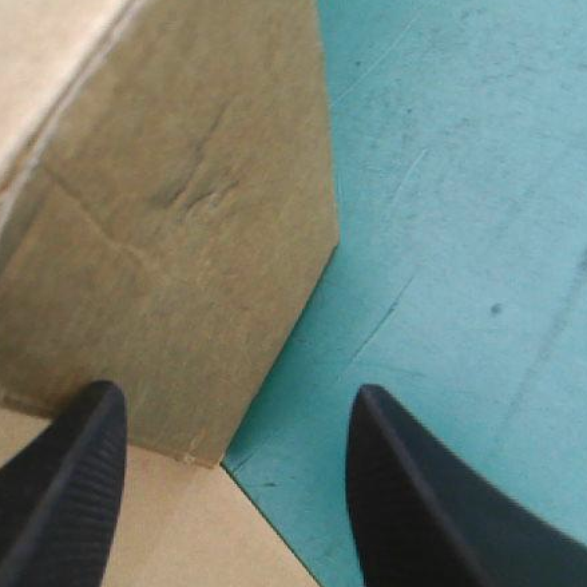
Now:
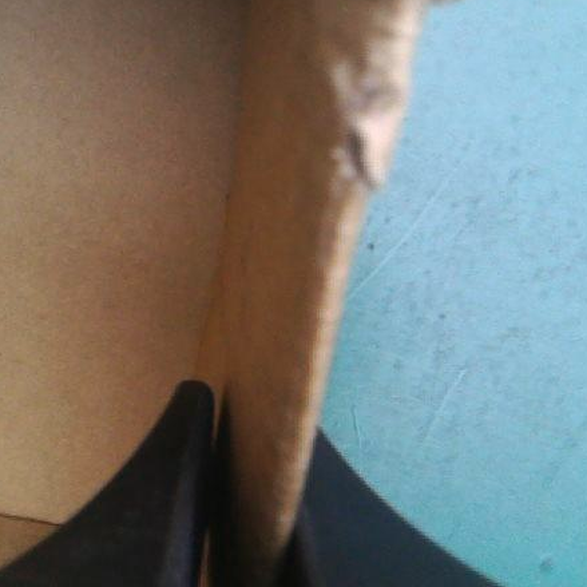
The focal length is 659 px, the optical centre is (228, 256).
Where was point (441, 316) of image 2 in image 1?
[409, 110]
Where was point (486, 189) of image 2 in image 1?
[445, 23]
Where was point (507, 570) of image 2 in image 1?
[460, 312]
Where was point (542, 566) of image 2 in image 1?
[493, 309]
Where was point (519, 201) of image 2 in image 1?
[470, 30]
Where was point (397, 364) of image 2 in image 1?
[373, 145]
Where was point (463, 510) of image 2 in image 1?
[422, 259]
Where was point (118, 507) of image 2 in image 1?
on the gripper
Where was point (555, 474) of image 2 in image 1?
[502, 232]
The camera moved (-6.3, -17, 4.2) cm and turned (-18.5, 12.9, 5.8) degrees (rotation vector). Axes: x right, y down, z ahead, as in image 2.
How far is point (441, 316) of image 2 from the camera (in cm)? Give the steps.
Same point in image 1: (409, 110)
Lens distortion: small
With the camera's turn undone = (409, 110) rotated by (18.5, -12.9, -5.8) degrees = (241, -143)
Shift in y = -143 - 316 = -459 px
Pixels from centre = -143 - 256 = -399 px
Depth = (focal length · move down - pixels from centre · move ahead) / shift = (659 · (-17) - (-399) · 4.2) / (-459) = (-11203 - (-1675.8)) / (-459) = -9527.2 / (-459) = 20.8 cm
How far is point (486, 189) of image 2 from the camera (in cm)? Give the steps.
Same point in image 1: (445, 23)
Lens distortion: small
With the camera's turn undone = (445, 23) rotated by (18.5, -12.9, -5.8) degrees = (275, -256)
Shift in y = -256 - 189 = -445 px
Pixels from centre = -256 - 256 = -512 px
Depth = (focal length · move down - pixels from centre · move ahead) / shift = (659 · (-17) - (-512) · 4.2) / (-445) = (-11203 - (-2150.4)) / (-445) = -9052.6 / (-445) = 20.3 cm
